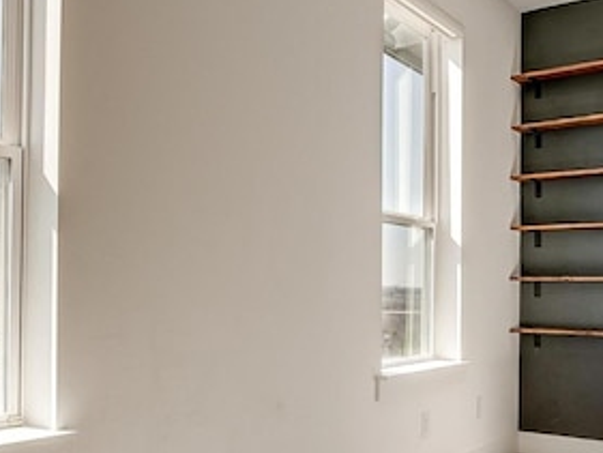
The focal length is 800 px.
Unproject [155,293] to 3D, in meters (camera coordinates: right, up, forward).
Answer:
(-0.42, -0.19, 2.23)

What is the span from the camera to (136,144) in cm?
219

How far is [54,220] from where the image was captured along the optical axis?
1.94 m

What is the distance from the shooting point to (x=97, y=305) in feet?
6.67

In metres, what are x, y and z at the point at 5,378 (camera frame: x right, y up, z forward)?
(-0.75, -0.38, 1.93)

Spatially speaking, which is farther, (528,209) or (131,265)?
(528,209)

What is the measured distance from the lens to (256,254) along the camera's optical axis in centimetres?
266

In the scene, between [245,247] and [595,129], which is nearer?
[245,247]

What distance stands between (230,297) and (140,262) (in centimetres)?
43

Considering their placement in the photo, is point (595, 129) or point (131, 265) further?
point (595, 129)

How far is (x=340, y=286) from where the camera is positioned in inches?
123

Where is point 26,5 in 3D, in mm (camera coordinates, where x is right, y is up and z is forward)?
(-698, 558, 2010)

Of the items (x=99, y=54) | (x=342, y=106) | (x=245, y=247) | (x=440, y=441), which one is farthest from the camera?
(x=440, y=441)

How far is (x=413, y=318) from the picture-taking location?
4012 millimetres

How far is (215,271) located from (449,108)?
2.22 metres

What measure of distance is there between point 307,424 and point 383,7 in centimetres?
179

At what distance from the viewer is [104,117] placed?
2086 millimetres

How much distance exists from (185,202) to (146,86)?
35cm

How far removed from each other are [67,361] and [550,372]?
11.7 feet

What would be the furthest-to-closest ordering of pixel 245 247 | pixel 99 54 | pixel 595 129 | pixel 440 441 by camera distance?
1. pixel 595 129
2. pixel 440 441
3. pixel 245 247
4. pixel 99 54

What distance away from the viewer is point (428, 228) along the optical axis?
4.15 metres

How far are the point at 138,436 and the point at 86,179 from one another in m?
0.72

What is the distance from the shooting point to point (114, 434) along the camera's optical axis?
2068 mm
